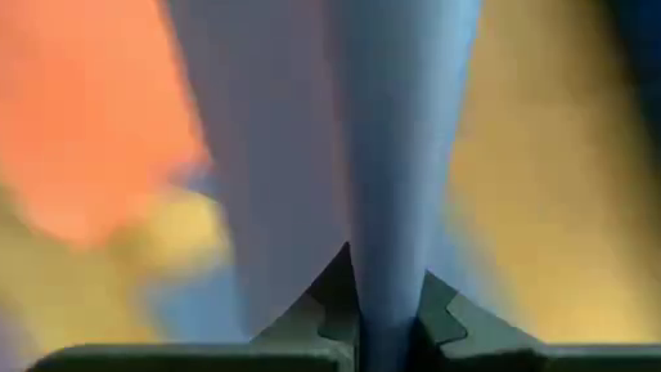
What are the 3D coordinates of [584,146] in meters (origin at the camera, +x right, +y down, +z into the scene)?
(0.222, -0.035, 0.362)

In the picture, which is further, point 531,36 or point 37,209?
point 531,36

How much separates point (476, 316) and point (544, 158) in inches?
13.15

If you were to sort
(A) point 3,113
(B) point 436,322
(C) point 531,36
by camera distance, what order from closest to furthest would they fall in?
(B) point 436,322
(A) point 3,113
(C) point 531,36

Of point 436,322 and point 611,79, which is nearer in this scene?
point 436,322

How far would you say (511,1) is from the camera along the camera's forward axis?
0.341m

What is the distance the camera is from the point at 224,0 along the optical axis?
287 mm

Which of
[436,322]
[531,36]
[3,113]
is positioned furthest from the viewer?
[531,36]

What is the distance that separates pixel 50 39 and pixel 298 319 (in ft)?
0.993

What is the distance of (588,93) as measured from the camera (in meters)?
0.359

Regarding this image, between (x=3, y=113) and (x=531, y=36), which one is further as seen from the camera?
(x=531, y=36)

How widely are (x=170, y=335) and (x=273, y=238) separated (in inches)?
4.08

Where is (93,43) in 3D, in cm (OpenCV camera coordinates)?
(-16.0, -9.6, 28.1)

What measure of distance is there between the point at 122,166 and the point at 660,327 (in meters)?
0.490

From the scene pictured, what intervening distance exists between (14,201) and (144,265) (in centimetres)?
9.4

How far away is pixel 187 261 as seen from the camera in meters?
0.304

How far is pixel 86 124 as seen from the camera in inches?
11.19

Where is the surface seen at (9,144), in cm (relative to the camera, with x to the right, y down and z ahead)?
(-21.4, -2.7, 27.7)

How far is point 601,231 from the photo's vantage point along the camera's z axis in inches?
14.57

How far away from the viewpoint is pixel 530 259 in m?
0.359

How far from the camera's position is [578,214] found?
14.36 inches

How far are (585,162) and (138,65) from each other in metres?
0.370

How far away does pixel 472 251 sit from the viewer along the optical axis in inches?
13.67
